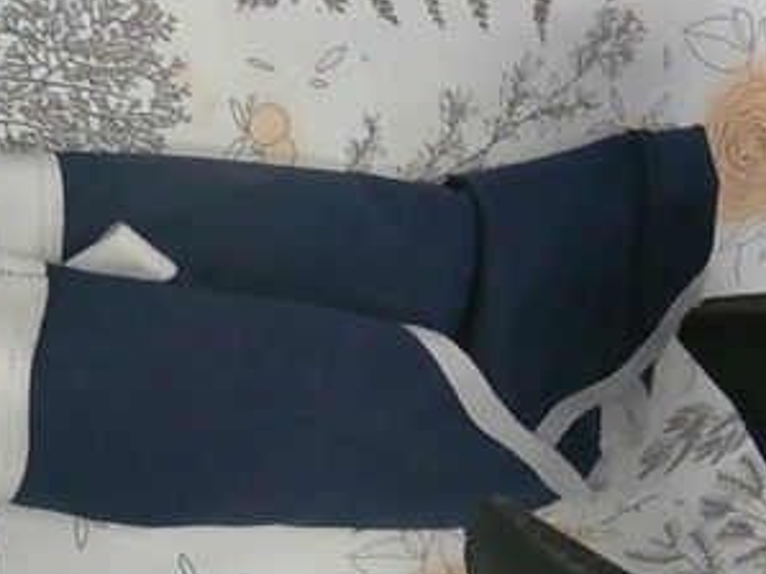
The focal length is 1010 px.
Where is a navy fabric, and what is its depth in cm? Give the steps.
Location: (375, 247)
Edges: (64, 184), (471, 266)
Span in the image = sqrt((471 - 64)^2 + (266 - 184)^2) = 415 px
Physical span: about 10.2 cm
Distance from the camera = focal length * physical span / span in the image = 1010 * 10.2 / 415 = 24.8 cm
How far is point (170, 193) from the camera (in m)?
0.227
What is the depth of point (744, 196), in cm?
29.7
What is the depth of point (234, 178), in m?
0.233
